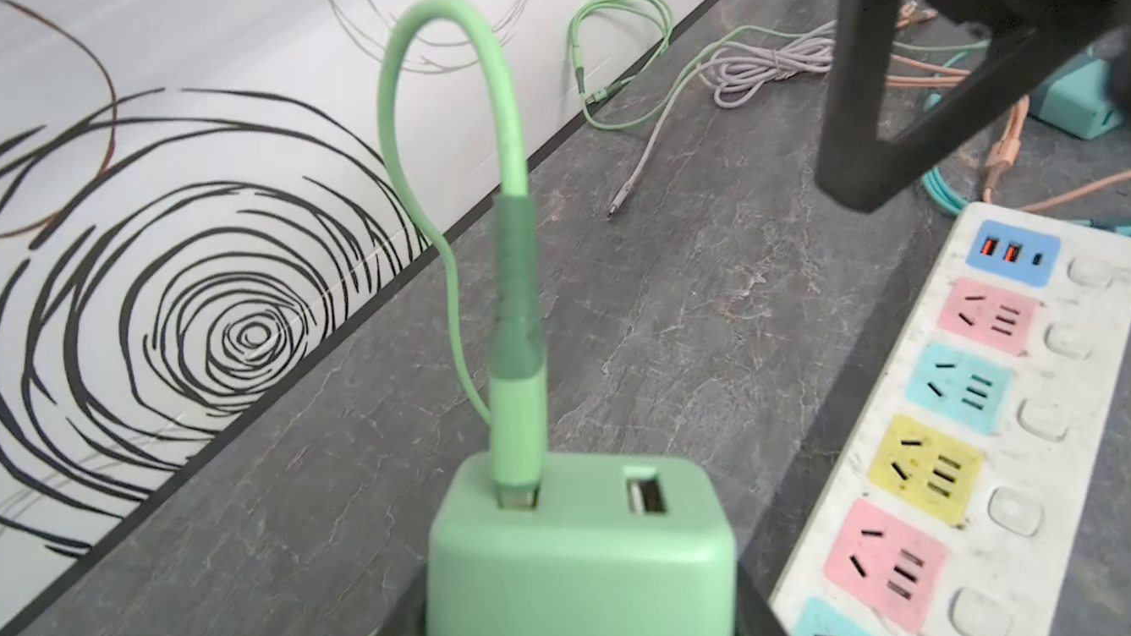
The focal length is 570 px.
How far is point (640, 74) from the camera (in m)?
0.554
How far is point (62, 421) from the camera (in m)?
0.354
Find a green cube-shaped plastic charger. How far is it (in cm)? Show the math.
Position in the image: (578, 591)
Opposite edges: (428, 606), (734, 614)
Size in the image = sqrt((734 - 428)**2 + (614 - 606)**2) = 306 px
Physical size ~ 3.9 cm
Depth = focal length * physical size / size in the image = 570 * 3.9 / 306 = 7.3 cm
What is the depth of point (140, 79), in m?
0.333
